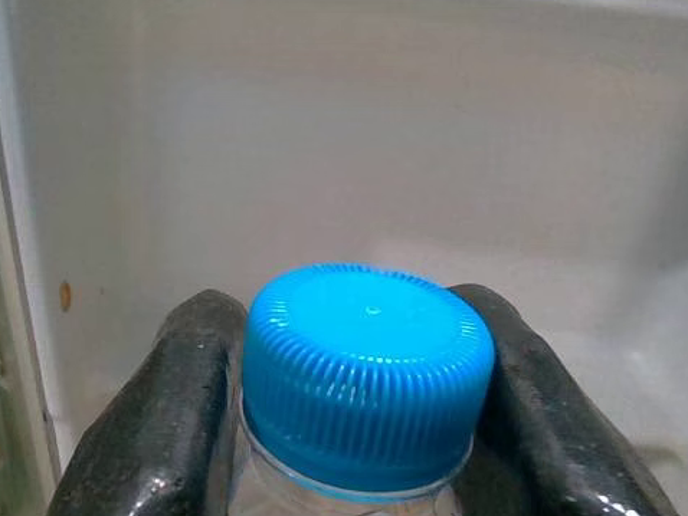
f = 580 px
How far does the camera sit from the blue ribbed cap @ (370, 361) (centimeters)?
6.3 centimeters
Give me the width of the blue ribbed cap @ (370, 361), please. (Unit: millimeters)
28 millimeters
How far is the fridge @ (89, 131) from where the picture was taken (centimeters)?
21.1 centimeters
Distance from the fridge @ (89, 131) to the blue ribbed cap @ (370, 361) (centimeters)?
18.1 centimeters
